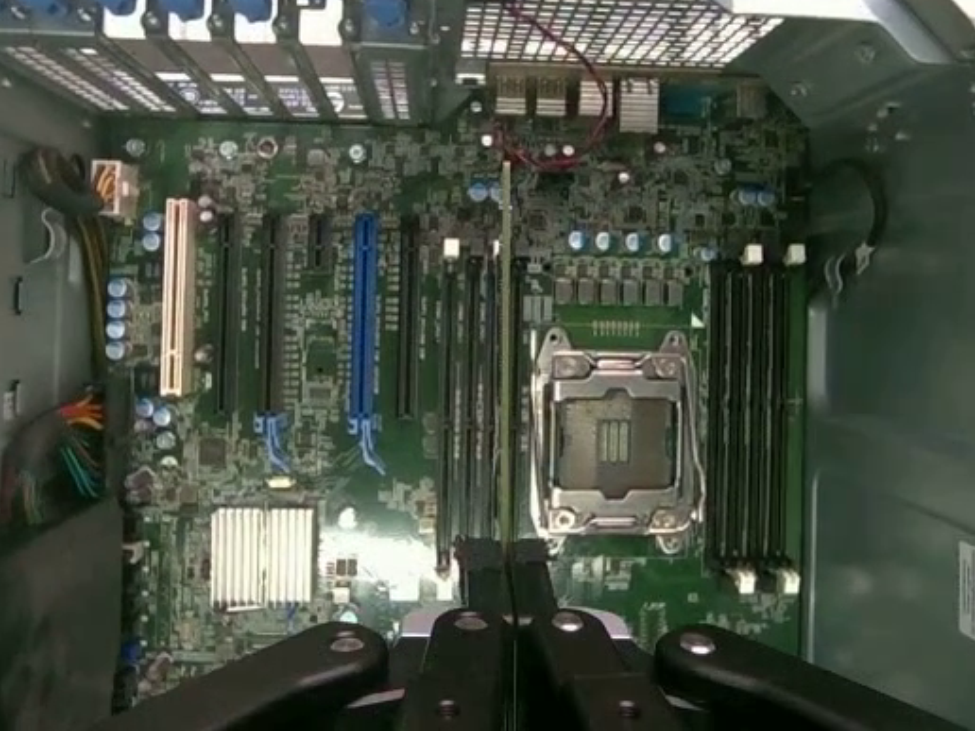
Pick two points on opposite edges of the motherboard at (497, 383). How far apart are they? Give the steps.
Physical size ≈ 30.7 cm
Endpoints: (131, 408), (804, 363)
Apparent size = √((804 - 131)² + (408 - 363)²) = 675 px
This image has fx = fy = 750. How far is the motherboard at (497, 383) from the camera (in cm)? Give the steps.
Distance from the camera = focal length · physical size / apparent size = 750 · 30.7 / 675 = 34.1 cm
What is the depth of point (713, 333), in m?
0.344
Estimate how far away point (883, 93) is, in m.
0.249
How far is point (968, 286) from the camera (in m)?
0.240
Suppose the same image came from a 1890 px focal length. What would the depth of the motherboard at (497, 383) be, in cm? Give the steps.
Distance from the camera = focal length · physical size / apparent size = 1890 · 30.7 / 675 = 86.0 cm
